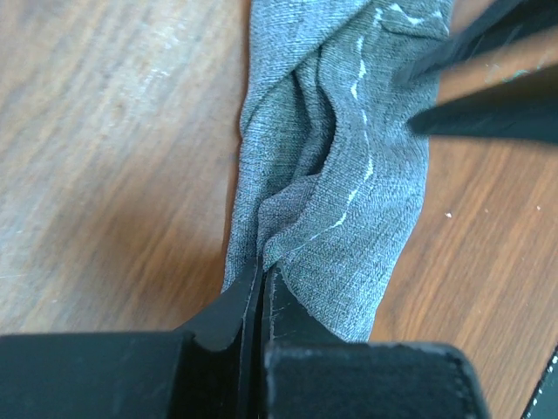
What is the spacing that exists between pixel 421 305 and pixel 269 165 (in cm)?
12.5

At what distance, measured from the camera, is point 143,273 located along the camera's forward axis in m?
0.137

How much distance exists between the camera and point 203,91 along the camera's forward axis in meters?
0.135

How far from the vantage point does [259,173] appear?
141 mm

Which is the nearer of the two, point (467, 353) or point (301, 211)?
point (301, 211)

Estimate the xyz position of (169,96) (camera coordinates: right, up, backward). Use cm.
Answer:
(-4.5, 4.5, -13.1)

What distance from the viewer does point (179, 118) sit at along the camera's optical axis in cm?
13.3

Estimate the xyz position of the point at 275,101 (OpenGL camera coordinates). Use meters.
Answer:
(-0.004, 0.045, -0.140)

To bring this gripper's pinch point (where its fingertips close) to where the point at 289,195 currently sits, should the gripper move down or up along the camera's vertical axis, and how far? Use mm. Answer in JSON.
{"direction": "up", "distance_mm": 31}

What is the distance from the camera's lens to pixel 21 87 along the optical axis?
0.113 metres

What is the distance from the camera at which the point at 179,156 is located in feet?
0.444

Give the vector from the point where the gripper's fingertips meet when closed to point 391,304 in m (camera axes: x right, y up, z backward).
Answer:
(0.067, -0.026, -0.039)

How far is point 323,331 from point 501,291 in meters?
0.197

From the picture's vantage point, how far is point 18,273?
0.121m

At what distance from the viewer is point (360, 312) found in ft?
0.495

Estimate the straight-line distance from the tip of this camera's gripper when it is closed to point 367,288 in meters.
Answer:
0.046

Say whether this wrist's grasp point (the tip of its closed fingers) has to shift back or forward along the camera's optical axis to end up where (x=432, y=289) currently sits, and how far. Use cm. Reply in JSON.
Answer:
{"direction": "forward", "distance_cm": 4.9}

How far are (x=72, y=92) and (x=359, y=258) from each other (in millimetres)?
128

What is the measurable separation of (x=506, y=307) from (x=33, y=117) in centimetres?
27.6

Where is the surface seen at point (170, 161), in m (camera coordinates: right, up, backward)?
(-0.045, 0.020, -0.134)

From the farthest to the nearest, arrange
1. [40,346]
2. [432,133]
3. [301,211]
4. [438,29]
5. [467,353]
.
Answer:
[467,353], [438,29], [301,211], [432,133], [40,346]

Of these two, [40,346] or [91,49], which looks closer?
[40,346]

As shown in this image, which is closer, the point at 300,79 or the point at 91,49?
the point at 91,49

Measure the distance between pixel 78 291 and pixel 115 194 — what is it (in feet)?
0.132

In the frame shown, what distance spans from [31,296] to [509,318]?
0.885 feet

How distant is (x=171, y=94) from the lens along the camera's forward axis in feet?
0.430

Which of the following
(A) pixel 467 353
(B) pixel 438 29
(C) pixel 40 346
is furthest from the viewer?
(A) pixel 467 353
